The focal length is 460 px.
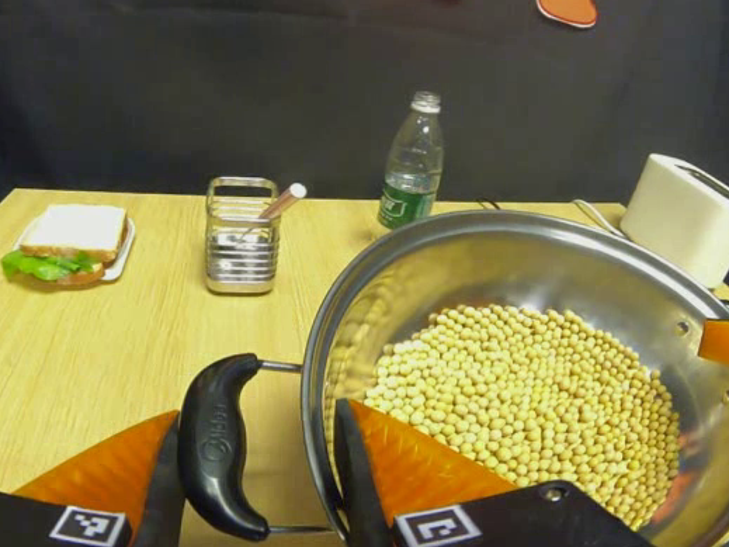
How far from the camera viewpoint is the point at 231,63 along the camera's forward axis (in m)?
0.585

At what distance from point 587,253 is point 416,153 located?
263mm

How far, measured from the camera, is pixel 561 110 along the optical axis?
782 millimetres

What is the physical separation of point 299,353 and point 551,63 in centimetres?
73.0

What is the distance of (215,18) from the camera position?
530mm

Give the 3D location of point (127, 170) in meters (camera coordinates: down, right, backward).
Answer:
(-0.190, -0.400, -0.664)

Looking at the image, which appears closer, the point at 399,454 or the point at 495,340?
the point at 399,454

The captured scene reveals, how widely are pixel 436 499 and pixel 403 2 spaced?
0.720 m

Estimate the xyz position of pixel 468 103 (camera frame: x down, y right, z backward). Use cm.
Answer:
(-32.4, 19.6, -72.4)

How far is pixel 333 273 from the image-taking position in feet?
1.695

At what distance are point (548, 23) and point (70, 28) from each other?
2.721ft

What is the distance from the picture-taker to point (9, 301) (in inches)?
13.58

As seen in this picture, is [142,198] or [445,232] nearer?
[445,232]

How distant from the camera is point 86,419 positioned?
281mm

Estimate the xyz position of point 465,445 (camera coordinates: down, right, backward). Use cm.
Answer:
(9.0, 5.0, -19.0)

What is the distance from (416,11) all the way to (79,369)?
708mm

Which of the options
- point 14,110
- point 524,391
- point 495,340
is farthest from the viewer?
point 14,110

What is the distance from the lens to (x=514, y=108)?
0.755 m

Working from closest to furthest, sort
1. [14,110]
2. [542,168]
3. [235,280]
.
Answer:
[235,280] → [14,110] → [542,168]

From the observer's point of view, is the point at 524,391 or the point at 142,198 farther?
the point at 142,198

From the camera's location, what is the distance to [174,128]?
63.4cm

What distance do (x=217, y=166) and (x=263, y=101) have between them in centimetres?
15.0

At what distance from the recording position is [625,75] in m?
0.768
